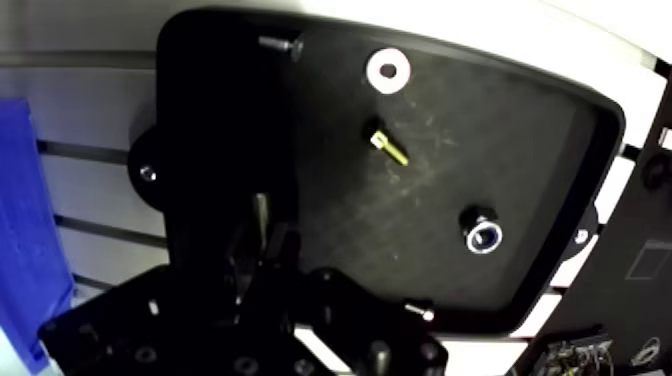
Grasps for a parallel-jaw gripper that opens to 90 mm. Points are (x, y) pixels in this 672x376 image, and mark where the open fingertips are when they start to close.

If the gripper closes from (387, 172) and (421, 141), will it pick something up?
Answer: Yes

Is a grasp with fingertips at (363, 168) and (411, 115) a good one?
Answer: Yes

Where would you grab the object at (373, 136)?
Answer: [[349, 172], [417, 107]]

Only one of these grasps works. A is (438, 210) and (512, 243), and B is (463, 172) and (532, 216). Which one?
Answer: A

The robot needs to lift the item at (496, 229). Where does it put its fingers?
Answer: [[442, 245], [514, 205]]

